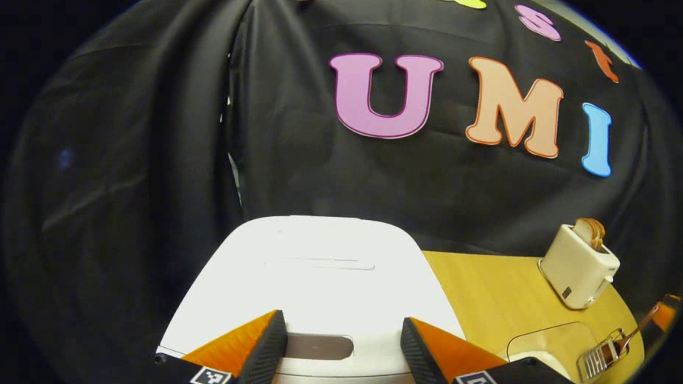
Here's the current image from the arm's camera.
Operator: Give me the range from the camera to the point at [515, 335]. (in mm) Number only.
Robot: 255
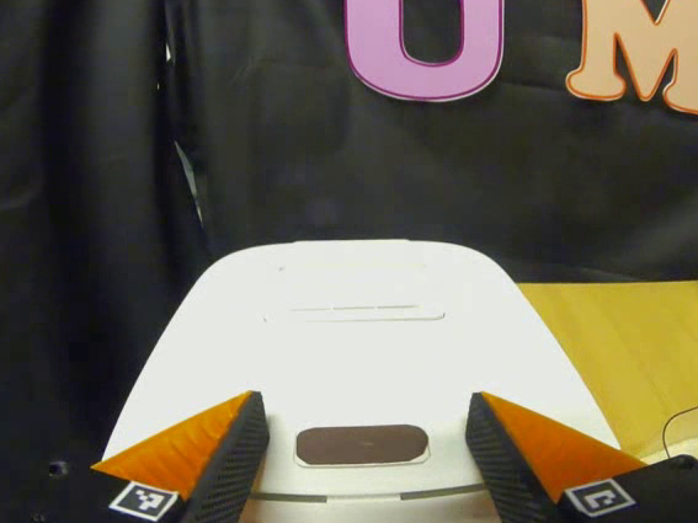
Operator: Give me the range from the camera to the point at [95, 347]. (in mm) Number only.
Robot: 564
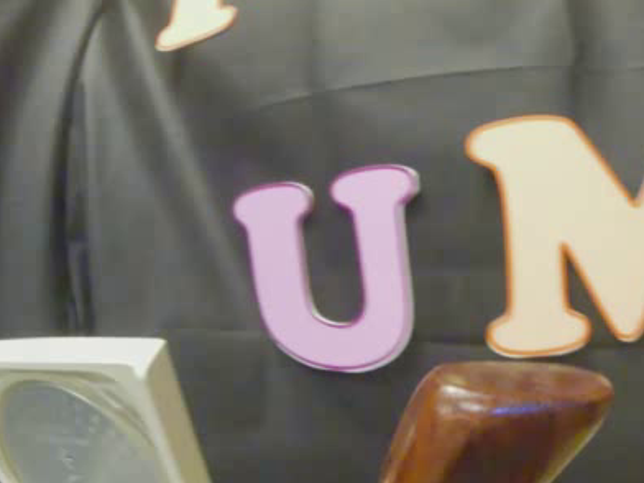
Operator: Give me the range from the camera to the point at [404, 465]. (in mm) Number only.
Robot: 77
